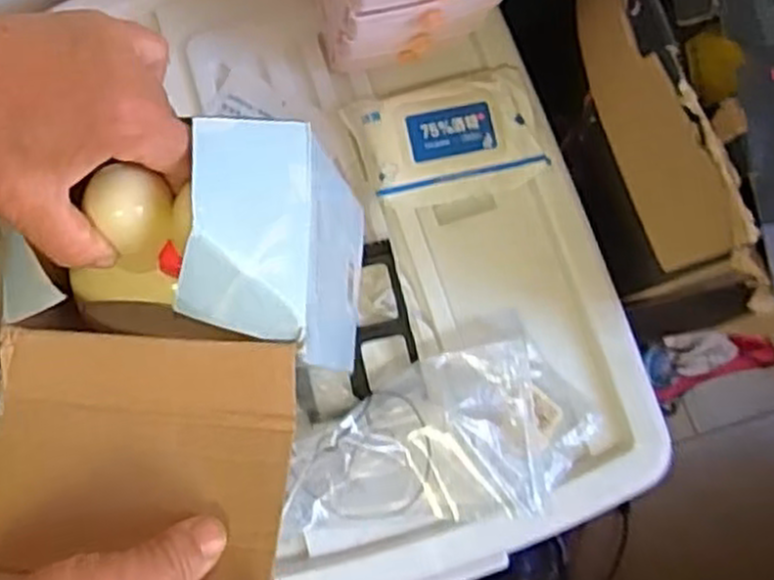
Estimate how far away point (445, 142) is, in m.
0.70
